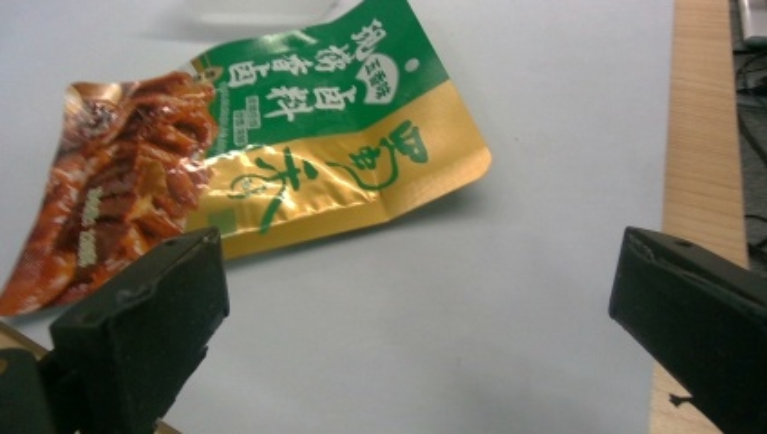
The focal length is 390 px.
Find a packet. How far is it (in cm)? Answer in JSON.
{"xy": [304, 134], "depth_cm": 21.0}
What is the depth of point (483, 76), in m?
0.241
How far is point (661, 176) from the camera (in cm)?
18.7
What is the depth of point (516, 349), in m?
0.150
